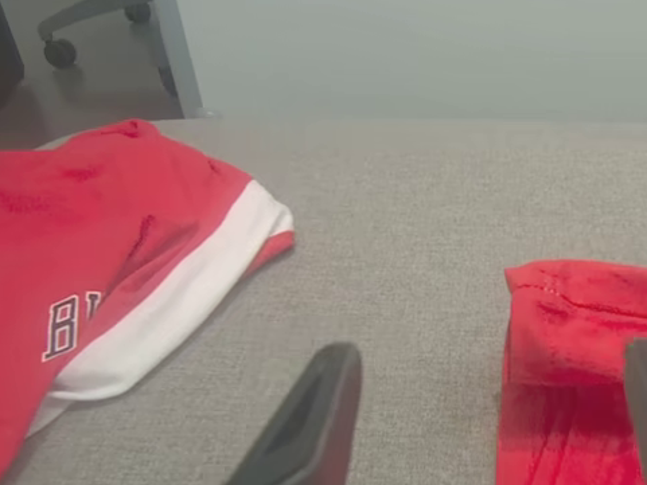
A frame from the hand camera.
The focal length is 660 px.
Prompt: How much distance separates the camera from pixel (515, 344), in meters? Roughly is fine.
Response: 0.19

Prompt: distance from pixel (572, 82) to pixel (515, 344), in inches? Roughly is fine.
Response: 25

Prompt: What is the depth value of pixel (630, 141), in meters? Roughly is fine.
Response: 0.40

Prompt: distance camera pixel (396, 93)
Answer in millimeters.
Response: 814

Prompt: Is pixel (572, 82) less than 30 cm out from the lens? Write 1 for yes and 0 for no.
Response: 0

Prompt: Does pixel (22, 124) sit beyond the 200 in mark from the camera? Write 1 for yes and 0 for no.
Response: 0

